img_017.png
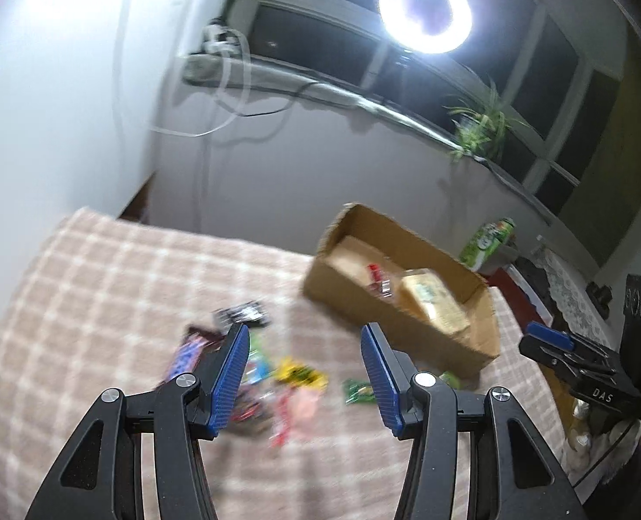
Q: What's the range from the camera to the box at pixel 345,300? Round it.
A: approx. 28 cm
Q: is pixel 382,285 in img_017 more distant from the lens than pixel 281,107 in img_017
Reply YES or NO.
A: NO
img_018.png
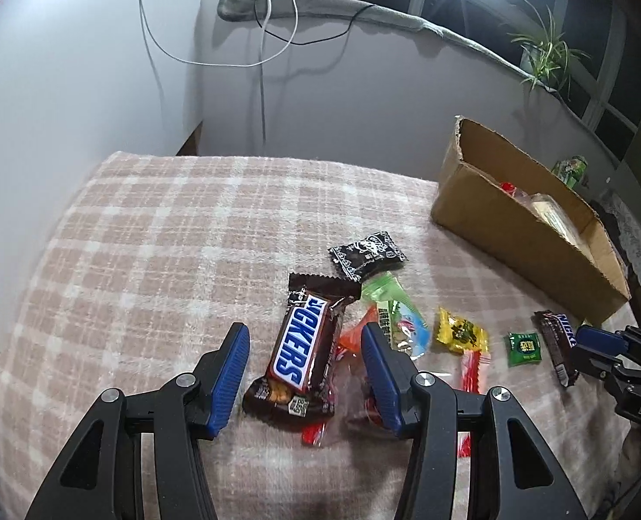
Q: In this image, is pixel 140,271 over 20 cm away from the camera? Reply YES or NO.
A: NO
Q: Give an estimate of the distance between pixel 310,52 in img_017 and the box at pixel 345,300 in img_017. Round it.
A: approx. 131 cm
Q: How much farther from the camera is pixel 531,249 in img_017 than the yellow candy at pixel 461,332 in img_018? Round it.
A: 89 cm
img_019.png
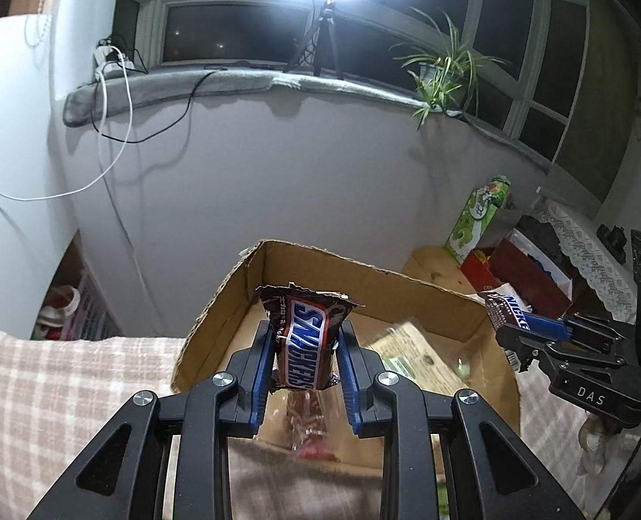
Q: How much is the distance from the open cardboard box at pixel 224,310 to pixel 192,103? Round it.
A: approx. 40 cm
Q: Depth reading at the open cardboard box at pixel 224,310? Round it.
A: approx. 20 cm
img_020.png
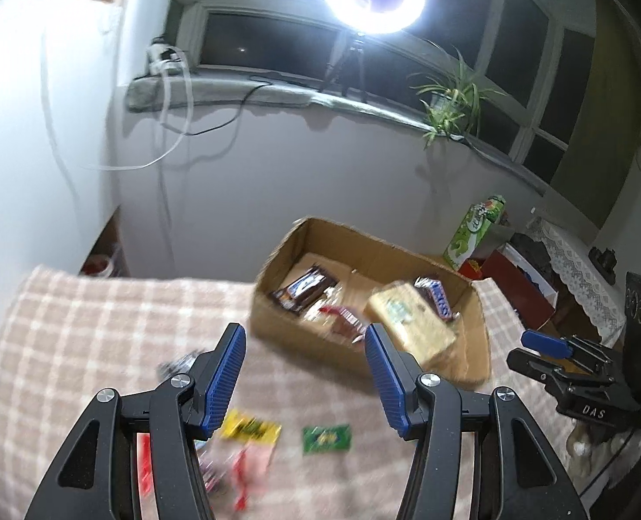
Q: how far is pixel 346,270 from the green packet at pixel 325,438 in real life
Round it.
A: approx. 23 cm
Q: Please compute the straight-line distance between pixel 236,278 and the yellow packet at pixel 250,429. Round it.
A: approx. 66 cm
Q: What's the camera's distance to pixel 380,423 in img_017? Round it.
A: approx. 22 cm
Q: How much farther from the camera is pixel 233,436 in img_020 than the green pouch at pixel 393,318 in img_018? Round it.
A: 4 cm
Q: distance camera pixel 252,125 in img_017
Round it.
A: approx. 57 cm
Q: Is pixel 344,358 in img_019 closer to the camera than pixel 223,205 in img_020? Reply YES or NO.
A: YES
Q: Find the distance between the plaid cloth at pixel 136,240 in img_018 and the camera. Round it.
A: approx. 15 cm
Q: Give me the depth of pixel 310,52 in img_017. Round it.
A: approx. 103 cm
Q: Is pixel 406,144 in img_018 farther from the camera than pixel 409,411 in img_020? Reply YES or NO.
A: YES
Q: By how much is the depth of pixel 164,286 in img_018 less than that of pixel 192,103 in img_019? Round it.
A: 24 cm
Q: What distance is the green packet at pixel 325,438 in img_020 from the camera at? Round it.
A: approx. 19 cm
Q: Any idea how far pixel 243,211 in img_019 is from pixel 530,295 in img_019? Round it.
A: approx. 82 cm
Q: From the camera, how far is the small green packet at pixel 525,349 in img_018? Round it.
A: approx. 14 cm
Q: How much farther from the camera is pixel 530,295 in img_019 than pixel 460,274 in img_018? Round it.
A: 42 cm
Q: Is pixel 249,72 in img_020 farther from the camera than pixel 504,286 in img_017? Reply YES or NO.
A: YES
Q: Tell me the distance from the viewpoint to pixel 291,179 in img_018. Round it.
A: approx. 21 cm
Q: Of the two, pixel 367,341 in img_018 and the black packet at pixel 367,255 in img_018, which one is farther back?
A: the black packet at pixel 367,255 in img_018
